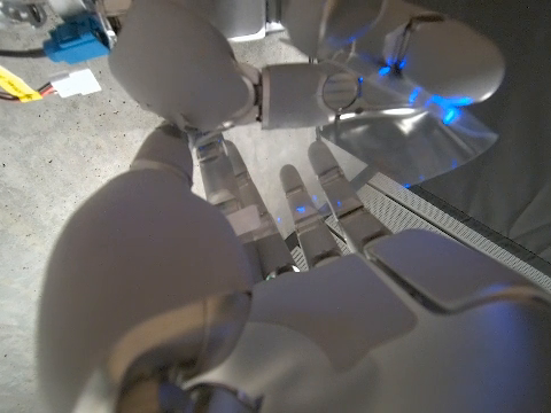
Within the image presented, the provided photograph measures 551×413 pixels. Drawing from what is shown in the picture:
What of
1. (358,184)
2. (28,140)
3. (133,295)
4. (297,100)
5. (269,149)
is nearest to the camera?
(133,295)

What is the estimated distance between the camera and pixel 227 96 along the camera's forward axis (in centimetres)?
10.4

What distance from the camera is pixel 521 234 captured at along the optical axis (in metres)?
0.600

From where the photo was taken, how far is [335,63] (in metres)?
0.101

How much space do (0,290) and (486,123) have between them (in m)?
1.234

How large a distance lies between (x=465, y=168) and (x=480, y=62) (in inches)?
25.66

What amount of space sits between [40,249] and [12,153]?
27.1cm

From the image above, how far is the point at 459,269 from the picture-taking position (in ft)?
0.215

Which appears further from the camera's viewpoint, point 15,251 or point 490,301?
point 15,251

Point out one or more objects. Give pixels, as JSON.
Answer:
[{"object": "sheet", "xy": [416, 138]}]

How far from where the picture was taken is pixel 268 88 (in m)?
0.102

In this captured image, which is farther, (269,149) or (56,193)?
(269,149)

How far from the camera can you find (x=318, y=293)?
0.065 meters

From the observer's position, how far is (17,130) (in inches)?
20.22

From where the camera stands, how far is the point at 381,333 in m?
0.056

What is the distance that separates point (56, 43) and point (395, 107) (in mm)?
147

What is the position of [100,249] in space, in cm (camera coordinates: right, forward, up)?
(-3.5, 4.8, -0.8)

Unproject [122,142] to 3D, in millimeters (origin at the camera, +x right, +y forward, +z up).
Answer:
(-430, 676, 164)
